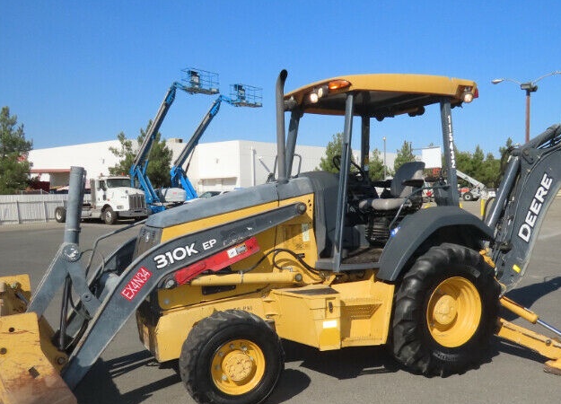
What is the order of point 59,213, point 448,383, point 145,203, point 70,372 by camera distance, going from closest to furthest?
point 70,372 < point 448,383 < point 145,203 < point 59,213

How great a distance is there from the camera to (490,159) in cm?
5460

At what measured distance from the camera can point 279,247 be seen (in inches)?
201

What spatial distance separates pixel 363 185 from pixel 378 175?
1.44 m

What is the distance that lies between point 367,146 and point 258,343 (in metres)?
2.82

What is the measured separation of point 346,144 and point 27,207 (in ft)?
104

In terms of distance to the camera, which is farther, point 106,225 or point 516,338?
point 106,225

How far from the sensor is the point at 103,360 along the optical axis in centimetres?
603

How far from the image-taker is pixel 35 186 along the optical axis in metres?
51.6

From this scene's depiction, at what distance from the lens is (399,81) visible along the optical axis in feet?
17.3

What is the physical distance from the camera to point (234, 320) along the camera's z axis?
4.37 meters

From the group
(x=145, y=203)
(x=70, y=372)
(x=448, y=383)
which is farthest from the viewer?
(x=145, y=203)

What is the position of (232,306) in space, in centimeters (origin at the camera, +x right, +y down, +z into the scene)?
(-40, 87, 491)

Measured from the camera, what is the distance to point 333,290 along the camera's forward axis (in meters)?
4.95

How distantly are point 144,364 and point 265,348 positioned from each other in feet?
6.24

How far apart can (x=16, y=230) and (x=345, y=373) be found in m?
24.3

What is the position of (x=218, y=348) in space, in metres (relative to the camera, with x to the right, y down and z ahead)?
(-0.45, 1.08, 4.30)

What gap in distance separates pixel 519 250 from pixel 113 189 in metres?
24.0

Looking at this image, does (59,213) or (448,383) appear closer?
(448,383)

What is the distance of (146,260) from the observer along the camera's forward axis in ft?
14.6

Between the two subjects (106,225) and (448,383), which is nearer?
(448,383)

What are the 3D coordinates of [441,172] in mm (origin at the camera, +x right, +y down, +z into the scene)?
(1627, -294, 5950)

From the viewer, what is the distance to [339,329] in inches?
186
